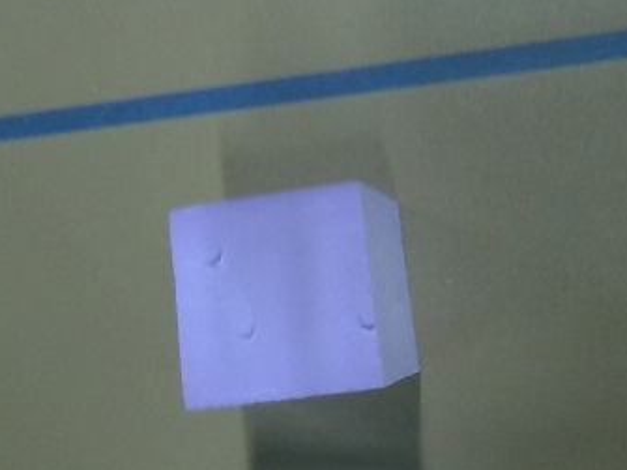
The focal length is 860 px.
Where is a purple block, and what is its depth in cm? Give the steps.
Pixel: (291, 278)
Edges: (277, 193), (303, 396)
Apparent size = sqrt((303 - 277)**2 + (396 - 193)**2) = 205 px
Physical size ~ 6.0 cm
Depth = focal length * physical size / apparent size = 860 * 6.0 / 205 = 25.2 cm
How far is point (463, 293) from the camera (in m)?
0.305
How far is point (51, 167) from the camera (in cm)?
34.1
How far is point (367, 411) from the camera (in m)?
0.307
